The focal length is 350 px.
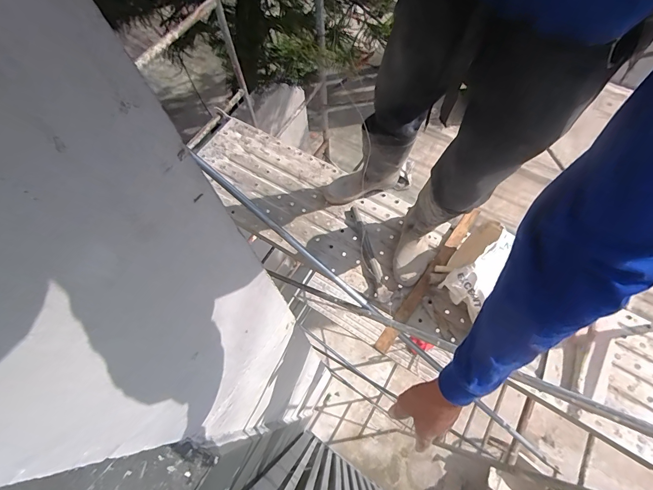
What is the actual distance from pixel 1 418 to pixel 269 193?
991 millimetres

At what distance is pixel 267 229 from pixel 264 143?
0.393 meters

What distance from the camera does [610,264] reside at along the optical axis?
11.00 inches

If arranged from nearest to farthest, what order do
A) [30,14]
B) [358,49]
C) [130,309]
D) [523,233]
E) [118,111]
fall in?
[30,14]
[118,111]
[523,233]
[130,309]
[358,49]

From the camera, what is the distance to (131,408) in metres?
0.541

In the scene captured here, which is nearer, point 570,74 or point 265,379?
point 570,74

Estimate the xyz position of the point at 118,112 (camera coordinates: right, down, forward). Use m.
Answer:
(-0.165, -0.105, 0.275)

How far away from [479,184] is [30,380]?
2.268ft

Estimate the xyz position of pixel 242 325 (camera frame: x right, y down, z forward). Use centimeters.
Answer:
(-18.4, 17.5, 75.5)

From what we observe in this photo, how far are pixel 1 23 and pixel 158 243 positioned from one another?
23.0cm

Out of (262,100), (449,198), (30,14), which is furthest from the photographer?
(262,100)

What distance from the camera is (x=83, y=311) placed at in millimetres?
351

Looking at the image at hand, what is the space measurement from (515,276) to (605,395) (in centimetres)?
87.1

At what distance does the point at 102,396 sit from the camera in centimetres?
45.8

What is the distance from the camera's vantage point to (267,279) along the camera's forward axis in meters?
0.744

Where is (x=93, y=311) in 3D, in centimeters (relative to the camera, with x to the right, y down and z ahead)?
(-24.2, 6.9, 36.0)

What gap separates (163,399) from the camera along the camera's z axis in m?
0.621

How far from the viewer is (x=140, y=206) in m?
0.342

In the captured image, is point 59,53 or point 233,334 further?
point 233,334

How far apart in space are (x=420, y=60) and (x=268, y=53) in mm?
1982

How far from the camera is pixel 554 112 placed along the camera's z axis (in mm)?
501

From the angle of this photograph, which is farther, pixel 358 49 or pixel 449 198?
pixel 358 49

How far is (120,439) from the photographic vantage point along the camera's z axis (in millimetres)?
563
